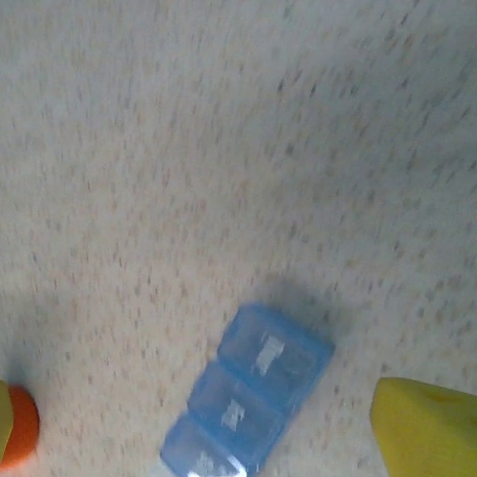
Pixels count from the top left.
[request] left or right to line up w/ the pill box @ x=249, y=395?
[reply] right
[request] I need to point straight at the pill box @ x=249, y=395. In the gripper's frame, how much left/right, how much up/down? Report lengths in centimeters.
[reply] right 2.5, down 5.1
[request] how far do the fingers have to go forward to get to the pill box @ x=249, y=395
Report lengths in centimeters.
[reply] 5.1
